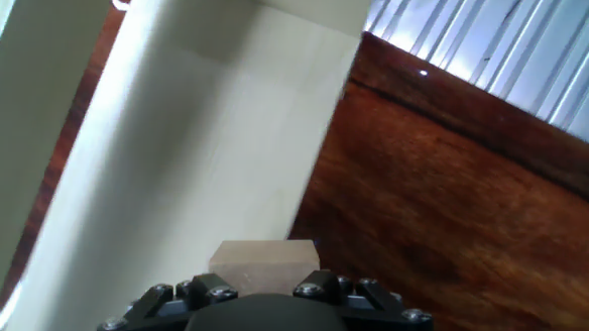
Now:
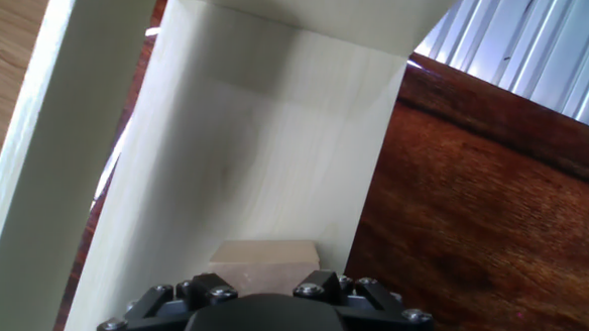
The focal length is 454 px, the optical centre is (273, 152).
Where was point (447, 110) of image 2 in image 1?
[424, 105]
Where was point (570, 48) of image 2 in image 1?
[548, 52]
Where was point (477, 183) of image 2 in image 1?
[449, 177]
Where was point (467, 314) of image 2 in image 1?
[431, 304]
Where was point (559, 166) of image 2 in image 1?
[530, 165]
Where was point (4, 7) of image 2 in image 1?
hidden
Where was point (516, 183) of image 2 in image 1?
[487, 179]
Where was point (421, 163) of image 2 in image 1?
[395, 155]
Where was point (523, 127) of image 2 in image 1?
[497, 126]
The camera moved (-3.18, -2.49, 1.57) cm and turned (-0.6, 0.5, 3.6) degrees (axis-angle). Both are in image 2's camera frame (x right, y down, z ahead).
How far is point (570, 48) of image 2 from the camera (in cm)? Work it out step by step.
In image 1: (548, 52)
Lens distortion: small
With the camera's turn undone = (548, 52) rotated by (0.6, -0.5, -3.6) degrees = (536, 31)
Disparity in x = 536 - 570 = -34 px
Pixels from centre = 536 - 273 = 263 px
Depth = (focal length * move right - pixels from centre * move ahead) / disparity = (454 * (-3.18) - 263 * 1.57) / (-34) = (-1443.72 - 412.91) / (-34) = -1856.63 / (-34) = 54.6 cm
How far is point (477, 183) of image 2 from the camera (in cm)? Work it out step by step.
In image 1: (449, 177)
Lens distortion: small
With the camera's turn undone = (449, 177) rotated by (0.6, -0.5, -3.6) degrees = (445, 161)
Disparity in x = 445 - 477 = -32 px
Pixels from centre = 445 - 273 = 172 px
Depth = (focal length * move right - pixels from centre * move ahead) / disparity = (454 * (-3.18) - 172 * 1.57) / (-32) = (-1443.72 - 270.04) / (-32) = -1713.76 / (-32) = 53.6 cm
